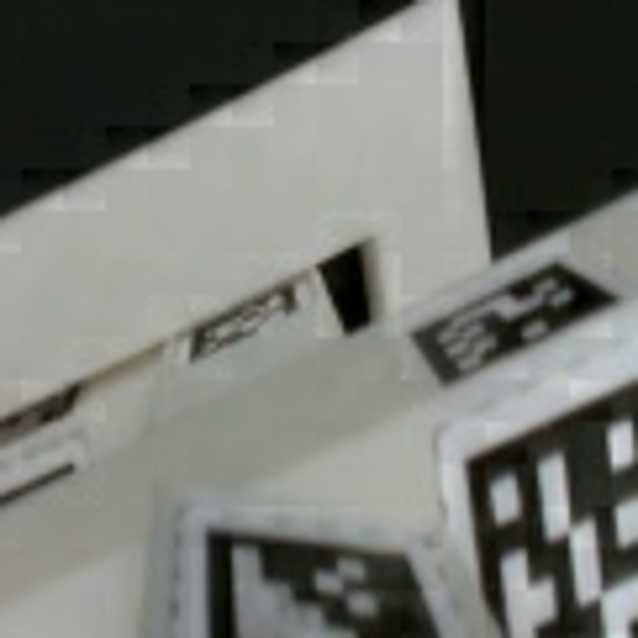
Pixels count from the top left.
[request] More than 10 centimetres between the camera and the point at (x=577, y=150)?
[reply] Yep.
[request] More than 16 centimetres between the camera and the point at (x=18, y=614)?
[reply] Nope.
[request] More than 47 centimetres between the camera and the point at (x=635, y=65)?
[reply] Nope.
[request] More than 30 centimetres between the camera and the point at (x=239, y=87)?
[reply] Nope.
